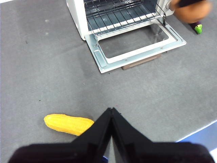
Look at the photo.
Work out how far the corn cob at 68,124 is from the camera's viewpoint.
14.6 inches
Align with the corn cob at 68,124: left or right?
left
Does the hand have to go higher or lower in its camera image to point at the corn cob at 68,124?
down
